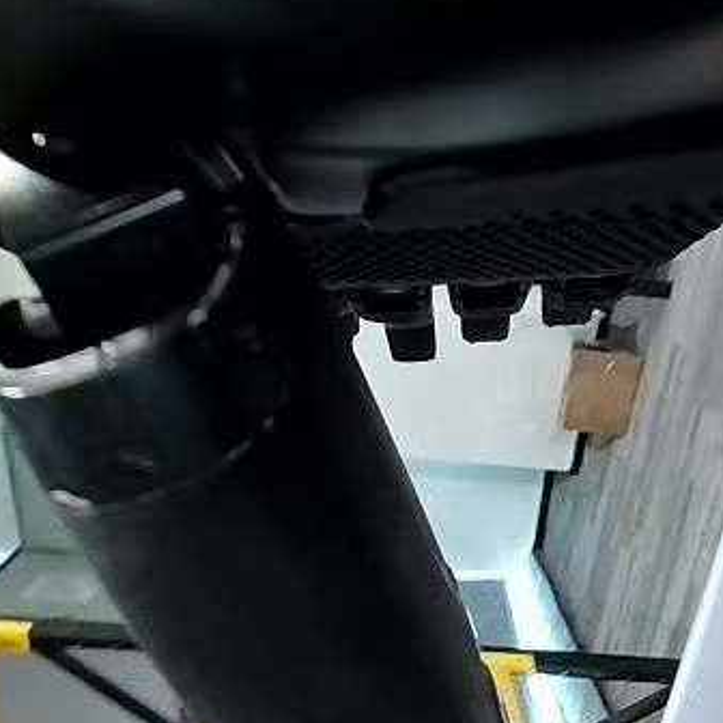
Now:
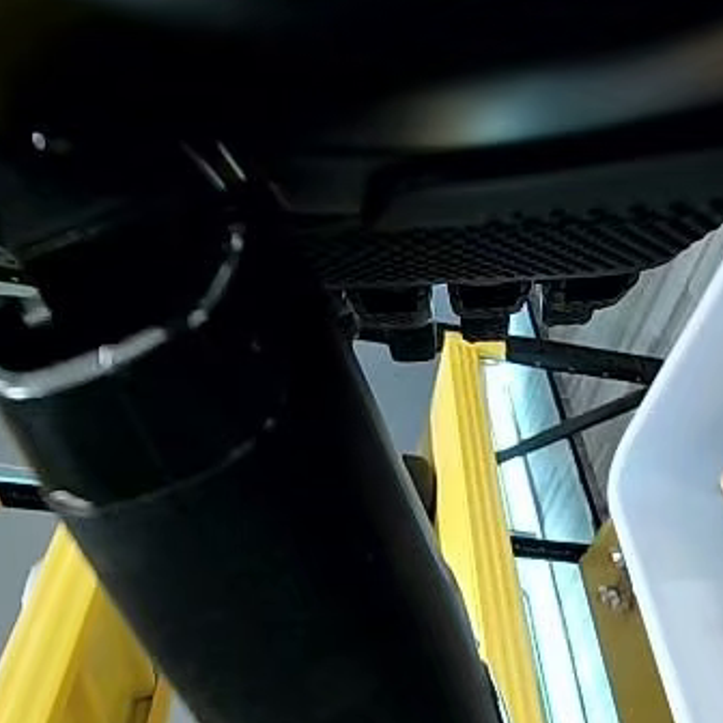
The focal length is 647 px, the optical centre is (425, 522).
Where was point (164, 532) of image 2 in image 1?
on the gripper
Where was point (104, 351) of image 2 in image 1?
on the gripper
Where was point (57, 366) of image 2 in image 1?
on the gripper
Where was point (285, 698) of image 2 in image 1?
on the gripper
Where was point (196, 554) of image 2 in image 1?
on the gripper
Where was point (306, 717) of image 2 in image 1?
on the gripper
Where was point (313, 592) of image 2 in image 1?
on the gripper
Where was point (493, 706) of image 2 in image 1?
on the gripper
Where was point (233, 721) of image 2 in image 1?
on the gripper
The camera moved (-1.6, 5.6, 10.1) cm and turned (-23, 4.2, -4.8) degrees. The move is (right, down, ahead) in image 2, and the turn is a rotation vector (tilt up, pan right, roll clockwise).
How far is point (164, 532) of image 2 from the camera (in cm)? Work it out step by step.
Same point in image 1: it moves with the camera, so can't triangulate
Depth by eye ≈ 6.1 cm
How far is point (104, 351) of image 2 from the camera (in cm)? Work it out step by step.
Same point in image 1: it moves with the camera, so can't triangulate
Depth by eye ≈ 5.3 cm
